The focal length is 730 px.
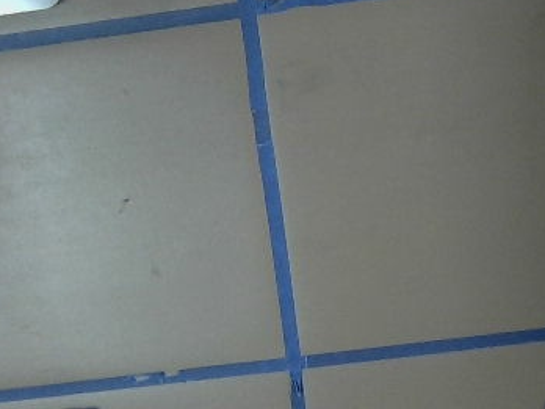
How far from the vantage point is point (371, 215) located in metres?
0.47

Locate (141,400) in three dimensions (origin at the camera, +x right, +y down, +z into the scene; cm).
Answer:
(-9.1, 13.6, 51.6)

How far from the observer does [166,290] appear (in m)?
0.49

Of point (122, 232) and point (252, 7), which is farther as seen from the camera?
point (122, 232)

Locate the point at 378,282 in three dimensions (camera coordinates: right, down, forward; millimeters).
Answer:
(70, 52, 487)

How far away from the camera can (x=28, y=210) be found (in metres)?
0.47

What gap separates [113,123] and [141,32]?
60 mm

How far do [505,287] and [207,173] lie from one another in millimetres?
210

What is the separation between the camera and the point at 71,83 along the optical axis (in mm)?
446

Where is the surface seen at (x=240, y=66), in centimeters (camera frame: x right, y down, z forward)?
(-2.0, -8.5, 44.3)

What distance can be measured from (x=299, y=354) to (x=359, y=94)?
182 mm

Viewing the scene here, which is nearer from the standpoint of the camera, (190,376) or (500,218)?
(500,218)

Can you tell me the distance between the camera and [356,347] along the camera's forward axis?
50.2cm

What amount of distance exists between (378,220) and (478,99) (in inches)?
3.88

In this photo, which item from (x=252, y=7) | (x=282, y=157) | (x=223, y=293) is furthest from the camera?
(x=223, y=293)

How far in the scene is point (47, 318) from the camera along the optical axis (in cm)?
49.7

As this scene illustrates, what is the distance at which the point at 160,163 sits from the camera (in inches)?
18.20

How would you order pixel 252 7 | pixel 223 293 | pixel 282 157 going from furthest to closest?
1. pixel 223 293
2. pixel 282 157
3. pixel 252 7

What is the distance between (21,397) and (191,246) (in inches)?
6.55

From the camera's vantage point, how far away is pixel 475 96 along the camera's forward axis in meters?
0.45

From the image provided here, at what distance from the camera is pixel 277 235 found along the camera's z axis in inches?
18.79

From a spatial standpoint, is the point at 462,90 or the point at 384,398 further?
the point at 384,398

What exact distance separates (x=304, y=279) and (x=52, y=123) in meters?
0.19
